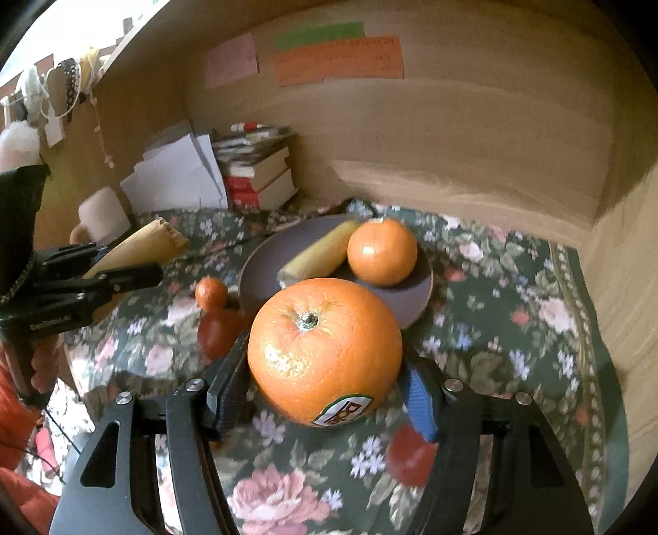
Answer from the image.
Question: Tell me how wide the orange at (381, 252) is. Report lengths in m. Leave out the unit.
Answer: 0.066

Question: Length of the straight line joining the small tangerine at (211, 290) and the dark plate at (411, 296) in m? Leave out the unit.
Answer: 0.192

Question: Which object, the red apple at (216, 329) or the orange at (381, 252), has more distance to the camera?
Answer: orange

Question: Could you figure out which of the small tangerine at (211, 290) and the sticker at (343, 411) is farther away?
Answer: small tangerine

